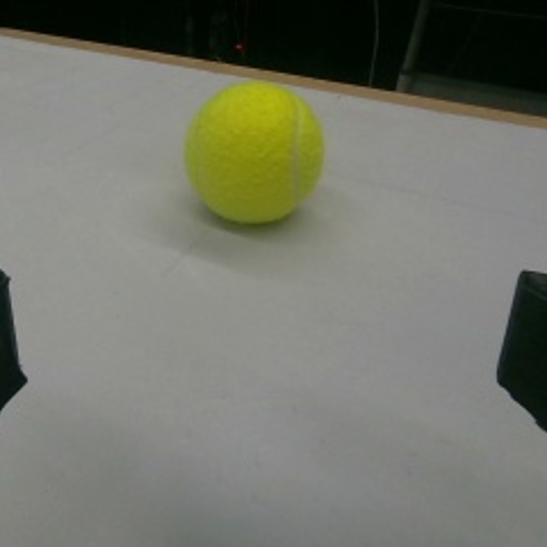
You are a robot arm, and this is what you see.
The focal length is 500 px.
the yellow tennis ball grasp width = 6.3 centimeters.
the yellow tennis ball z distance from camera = 21.1 centimeters.
